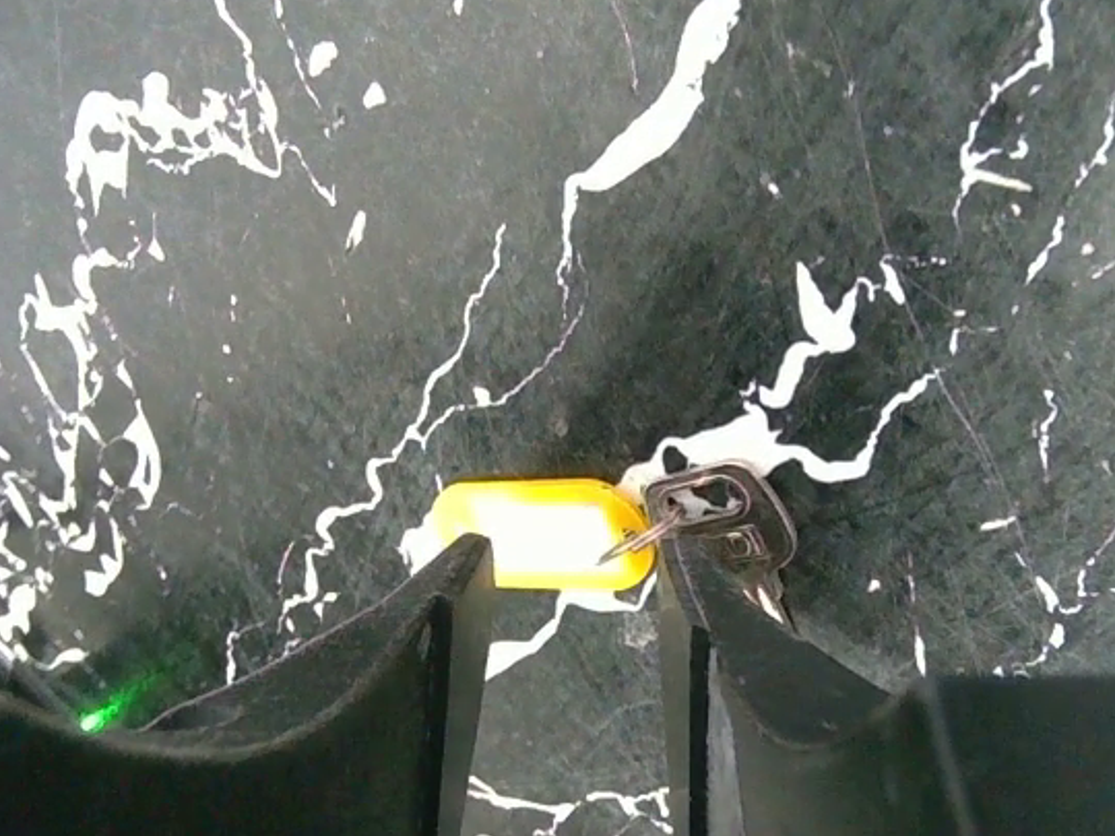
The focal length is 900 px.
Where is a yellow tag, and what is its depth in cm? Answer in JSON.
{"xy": [552, 523], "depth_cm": 15.9}
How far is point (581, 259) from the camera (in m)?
0.142
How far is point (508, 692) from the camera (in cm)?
19.2
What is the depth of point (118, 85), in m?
0.173
